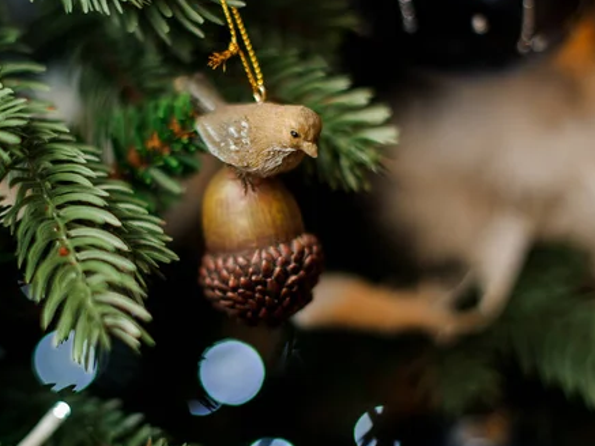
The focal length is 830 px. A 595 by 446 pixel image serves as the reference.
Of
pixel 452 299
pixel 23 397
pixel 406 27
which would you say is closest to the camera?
pixel 23 397

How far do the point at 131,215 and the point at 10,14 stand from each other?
21 centimetres

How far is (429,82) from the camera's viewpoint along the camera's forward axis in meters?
0.63

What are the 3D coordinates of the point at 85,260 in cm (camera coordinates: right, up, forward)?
(-7, -1, 27)

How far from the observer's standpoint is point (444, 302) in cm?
60

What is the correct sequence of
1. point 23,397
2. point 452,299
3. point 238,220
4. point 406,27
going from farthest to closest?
1. point 452,299
2. point 406,27
3. point 23,397
4. point 238,220

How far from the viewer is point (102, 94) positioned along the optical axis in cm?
42

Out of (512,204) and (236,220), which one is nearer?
(236,220)

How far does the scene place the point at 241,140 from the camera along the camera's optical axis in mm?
323

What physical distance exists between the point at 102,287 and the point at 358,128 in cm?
16

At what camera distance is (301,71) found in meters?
0.40

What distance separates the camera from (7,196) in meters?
0.33

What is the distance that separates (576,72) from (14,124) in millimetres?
502

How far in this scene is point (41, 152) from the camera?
0.30 metres

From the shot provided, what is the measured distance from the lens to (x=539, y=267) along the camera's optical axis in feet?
1.99

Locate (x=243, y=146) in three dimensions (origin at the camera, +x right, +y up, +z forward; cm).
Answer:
(-2, 3, 32)

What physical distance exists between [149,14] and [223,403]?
0.81 ft

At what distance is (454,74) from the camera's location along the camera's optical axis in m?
0.63

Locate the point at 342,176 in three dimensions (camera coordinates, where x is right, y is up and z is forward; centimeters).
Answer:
(2, 2, 38)

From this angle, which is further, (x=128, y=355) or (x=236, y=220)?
(x=128, y=355)

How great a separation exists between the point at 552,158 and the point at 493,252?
93 mm
